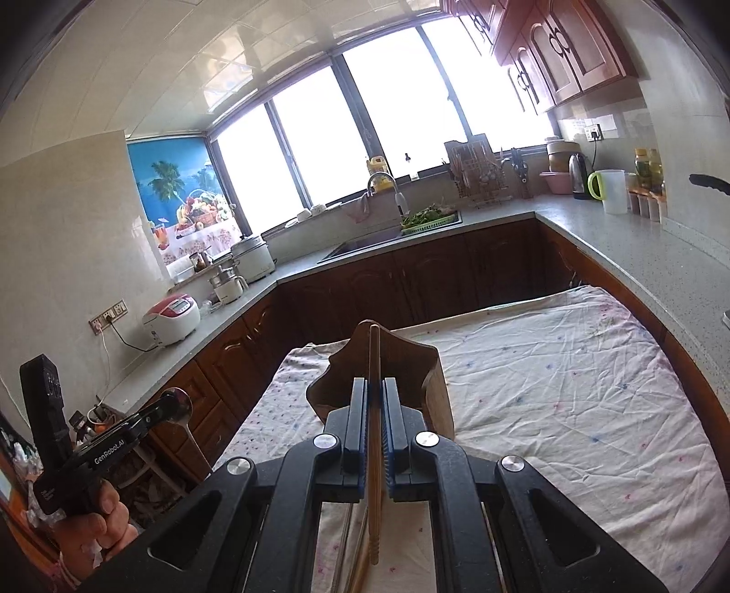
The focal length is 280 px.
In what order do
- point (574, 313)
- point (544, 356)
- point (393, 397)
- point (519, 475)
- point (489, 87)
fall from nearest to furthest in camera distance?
point (519, 475), point (393, 397), point (544, 356), point (574, 313), point (489, 87)

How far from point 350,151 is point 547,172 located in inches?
53.41

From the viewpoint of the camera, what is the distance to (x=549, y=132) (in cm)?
131.0

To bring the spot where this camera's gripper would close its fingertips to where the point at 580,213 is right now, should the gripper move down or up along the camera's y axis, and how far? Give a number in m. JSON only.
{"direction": "up", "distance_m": 0.417}

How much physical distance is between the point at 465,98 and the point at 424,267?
128.9cm

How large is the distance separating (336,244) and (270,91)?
4.783 feet

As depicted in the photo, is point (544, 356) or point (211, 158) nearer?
point (544, 356)

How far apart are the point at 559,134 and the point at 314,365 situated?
2033 millimetres

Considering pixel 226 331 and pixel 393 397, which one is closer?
pixel 393 397

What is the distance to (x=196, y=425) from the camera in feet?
3.070

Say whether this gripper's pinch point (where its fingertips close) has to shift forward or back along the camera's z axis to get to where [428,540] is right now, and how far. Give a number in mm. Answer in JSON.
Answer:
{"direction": "forward", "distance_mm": 92}

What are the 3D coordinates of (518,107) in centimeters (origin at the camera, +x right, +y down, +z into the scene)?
(92.2, -129.0, 122.7)

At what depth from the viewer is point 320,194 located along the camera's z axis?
203.9cm

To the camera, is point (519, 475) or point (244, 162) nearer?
point (519, 475)

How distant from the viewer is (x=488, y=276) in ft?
4.082

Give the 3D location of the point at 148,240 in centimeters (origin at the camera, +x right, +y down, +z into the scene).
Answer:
(-139.0, -45.7, 131.0)

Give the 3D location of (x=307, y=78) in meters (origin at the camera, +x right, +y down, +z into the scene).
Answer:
(-0.493, -1.814, 1.569)

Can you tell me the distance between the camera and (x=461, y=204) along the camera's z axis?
1.523 meters

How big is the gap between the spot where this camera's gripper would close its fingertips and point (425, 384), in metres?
0.140

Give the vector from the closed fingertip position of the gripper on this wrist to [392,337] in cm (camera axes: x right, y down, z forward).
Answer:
(2.2, -0.9, 17.9)

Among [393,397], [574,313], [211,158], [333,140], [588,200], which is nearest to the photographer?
[393,397]

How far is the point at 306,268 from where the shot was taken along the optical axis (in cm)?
154.6

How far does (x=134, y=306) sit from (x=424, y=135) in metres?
2.107

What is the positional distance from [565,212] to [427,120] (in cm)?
120.2

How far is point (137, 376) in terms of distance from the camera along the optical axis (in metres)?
0.946

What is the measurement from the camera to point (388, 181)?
64.54 inches

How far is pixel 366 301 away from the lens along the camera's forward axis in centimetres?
148.8
